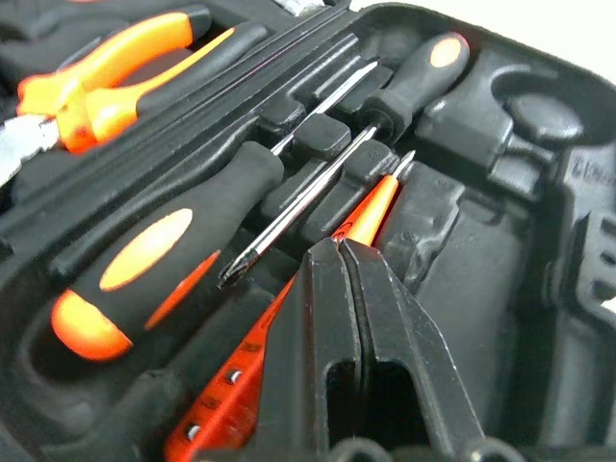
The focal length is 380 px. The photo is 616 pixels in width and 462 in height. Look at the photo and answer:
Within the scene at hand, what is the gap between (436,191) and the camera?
12.7cm

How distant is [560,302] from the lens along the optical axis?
0.108 metres

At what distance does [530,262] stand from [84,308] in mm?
135

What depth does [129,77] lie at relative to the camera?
0.483 feet

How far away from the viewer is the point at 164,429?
8.1 centimetres

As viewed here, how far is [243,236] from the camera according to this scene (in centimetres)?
12.1

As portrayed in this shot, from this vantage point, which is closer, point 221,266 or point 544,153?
point 221,266

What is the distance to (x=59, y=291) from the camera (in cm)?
9.7

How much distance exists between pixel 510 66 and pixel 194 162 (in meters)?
0.154

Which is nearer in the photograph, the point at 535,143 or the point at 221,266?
the point at 221,266

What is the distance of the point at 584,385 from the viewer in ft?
0.308

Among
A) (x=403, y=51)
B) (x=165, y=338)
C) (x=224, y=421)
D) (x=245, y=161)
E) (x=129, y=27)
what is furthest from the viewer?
(x=403, y=51)

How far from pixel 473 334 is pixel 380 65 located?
12.6 centimetres

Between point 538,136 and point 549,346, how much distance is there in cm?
9.6

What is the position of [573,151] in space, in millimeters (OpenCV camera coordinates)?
(105, -32, 148)

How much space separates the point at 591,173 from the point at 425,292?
0.082 meters

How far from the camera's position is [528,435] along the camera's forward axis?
0.092m

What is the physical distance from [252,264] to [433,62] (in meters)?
0.127

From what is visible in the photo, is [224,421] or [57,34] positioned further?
[57,34]

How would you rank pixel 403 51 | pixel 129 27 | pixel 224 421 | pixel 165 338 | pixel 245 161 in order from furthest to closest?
pixel 403 51 → pixel 129 27 → pixel 245 161 → pixel 165 338 → pixel 224 421

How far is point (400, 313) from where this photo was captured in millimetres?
65

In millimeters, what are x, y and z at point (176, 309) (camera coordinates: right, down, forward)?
(-37, 21, 105)

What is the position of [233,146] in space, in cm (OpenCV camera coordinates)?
(-2.5, -2.9, 12.9)
